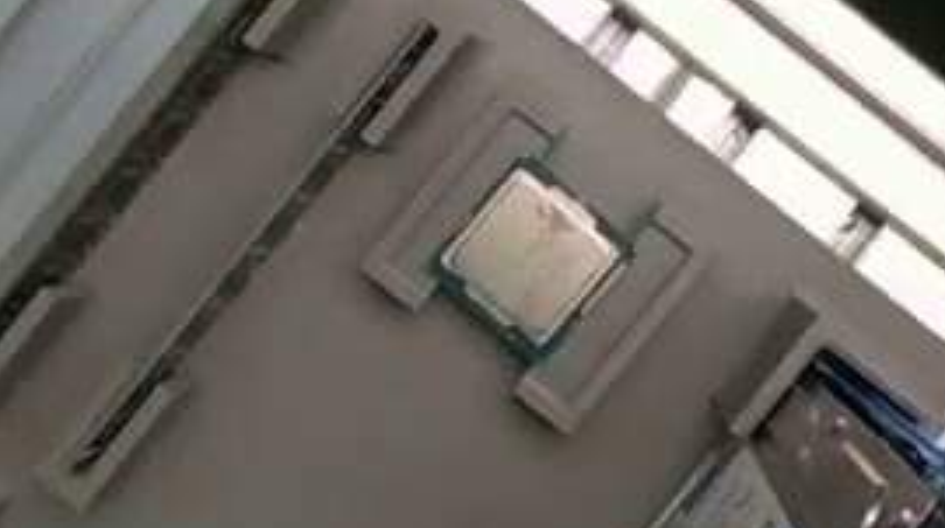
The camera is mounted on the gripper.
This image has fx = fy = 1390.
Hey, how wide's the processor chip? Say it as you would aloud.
three centimetres

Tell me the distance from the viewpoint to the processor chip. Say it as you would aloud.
thirty-three centimetres

